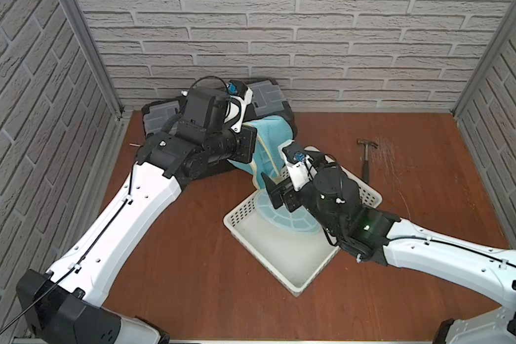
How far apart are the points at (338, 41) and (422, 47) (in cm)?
25.9
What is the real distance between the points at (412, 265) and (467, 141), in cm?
84.3
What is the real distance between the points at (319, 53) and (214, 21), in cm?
32.8
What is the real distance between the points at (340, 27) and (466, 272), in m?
0.751
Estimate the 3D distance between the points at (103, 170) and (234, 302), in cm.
58.2
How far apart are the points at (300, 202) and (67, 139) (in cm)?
68.7
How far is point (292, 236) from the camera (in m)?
0.899
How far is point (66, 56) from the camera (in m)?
0.967
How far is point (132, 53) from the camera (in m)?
1.102
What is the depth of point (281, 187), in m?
0.681
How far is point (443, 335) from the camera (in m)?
0.670
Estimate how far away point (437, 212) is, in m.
0.993
